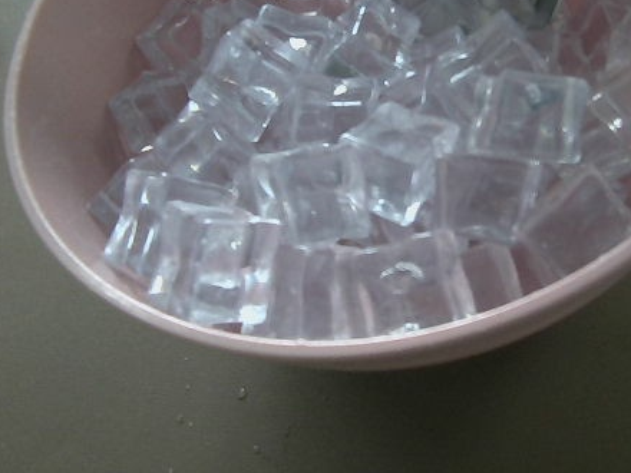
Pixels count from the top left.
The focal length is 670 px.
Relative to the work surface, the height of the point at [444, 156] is 2.7 in.
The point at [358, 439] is 0.0 in above the work surface.
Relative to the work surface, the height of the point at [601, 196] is 2.7 in.
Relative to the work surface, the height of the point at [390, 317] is 2.6 in.
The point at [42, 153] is 3.2 in above the work surface.
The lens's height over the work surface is 8.5 in.
